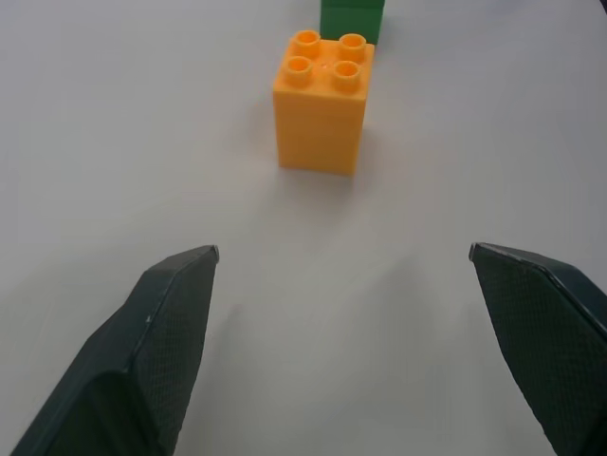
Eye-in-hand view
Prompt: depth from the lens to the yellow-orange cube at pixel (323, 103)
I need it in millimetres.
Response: 125 mm

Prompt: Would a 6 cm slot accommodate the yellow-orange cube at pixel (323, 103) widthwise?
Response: yes

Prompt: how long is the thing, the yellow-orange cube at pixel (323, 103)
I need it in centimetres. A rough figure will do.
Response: 5 cm

